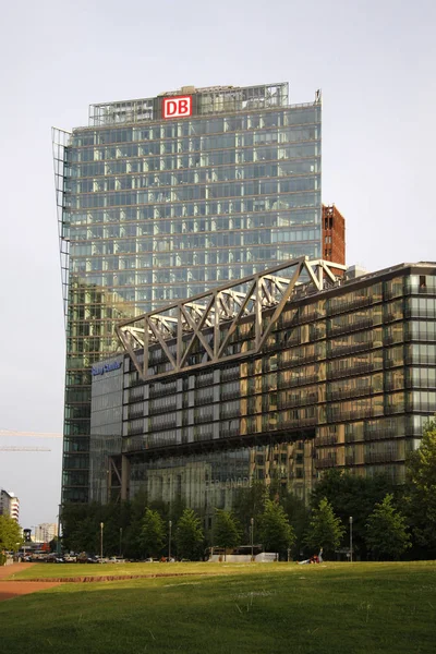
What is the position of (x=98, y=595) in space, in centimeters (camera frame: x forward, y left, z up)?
(5772, 672, -1513)

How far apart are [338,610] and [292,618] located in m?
2.49

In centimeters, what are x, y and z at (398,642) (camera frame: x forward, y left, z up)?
(3647, -642, -1123)

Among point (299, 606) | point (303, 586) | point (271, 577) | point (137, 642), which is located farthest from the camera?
point (271, 577)

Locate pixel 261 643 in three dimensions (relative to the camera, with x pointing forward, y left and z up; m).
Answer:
(37.06, -1.56, -11.45)

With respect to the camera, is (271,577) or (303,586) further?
(271,577)

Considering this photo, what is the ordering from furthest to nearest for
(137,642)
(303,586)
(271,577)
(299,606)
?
(271,577) > (303,586) > (299,606) > (137,642)

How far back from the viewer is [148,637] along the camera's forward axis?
1497 inches

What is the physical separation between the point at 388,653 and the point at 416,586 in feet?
52.1

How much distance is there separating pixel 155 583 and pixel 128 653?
3343 cm

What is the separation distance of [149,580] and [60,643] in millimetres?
36188

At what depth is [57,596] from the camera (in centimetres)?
6150

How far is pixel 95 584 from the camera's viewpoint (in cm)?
7356

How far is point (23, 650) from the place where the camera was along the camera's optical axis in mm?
37094

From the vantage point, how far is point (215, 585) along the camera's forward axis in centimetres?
5869

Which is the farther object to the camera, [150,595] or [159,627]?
[150,595]

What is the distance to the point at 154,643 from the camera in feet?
121

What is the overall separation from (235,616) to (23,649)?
30.3 ft

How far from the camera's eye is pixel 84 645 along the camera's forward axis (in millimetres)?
37125

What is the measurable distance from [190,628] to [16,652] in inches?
269

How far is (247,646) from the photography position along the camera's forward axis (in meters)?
36.4

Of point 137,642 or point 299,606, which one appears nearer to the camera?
point 137,642

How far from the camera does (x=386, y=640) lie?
3684 centimetres
